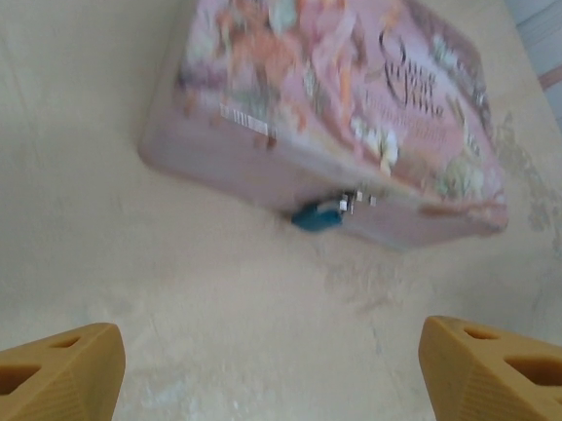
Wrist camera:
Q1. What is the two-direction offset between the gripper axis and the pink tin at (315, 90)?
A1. Right: 2.5cm; up: 3.4cm.

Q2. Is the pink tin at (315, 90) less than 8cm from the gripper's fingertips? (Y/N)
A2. N.

